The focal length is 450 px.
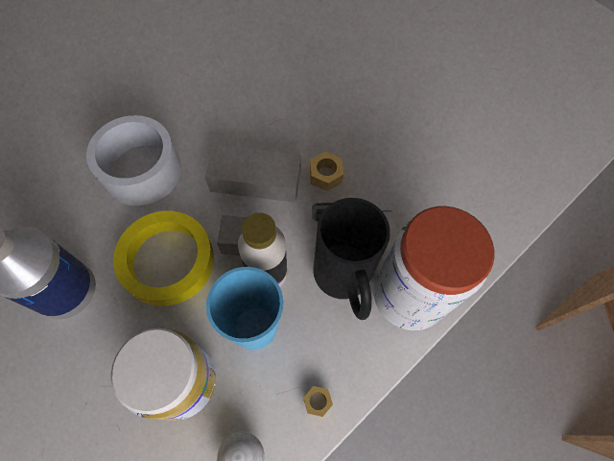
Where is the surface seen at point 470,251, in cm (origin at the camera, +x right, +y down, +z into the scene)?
(13.3, 1.7, 36.8)

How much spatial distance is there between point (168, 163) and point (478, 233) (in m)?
0.339

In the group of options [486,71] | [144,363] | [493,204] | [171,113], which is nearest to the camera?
[144,363]

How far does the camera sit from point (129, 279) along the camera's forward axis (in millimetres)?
477

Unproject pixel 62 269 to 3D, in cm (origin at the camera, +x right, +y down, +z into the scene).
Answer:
(-23.1, 3.7, 42.8)

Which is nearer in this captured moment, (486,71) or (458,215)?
(458,215)

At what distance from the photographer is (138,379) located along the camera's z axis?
0.367 m

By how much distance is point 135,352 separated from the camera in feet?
1.232

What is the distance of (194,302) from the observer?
19.42 inches

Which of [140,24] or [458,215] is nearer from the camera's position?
[458,215]

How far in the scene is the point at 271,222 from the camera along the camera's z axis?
1.313ft

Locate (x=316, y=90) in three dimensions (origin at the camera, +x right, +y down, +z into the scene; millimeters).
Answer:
(12, -190, 615)

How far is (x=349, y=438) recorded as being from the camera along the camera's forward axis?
1.297 metres

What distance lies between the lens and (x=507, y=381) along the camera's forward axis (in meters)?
1.369

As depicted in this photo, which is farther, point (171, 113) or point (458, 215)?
point (171, 113)

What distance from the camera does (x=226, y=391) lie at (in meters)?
0.457

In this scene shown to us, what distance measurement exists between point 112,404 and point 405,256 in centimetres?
32.3

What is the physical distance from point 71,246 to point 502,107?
570 mm

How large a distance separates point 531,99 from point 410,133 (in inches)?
7.13

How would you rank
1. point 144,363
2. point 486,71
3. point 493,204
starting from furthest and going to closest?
point 486,71 → point 493,204 → point 144,363

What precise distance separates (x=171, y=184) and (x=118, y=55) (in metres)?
0.235

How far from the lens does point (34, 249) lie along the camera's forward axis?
1.306 feet

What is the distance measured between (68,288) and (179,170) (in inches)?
7.38
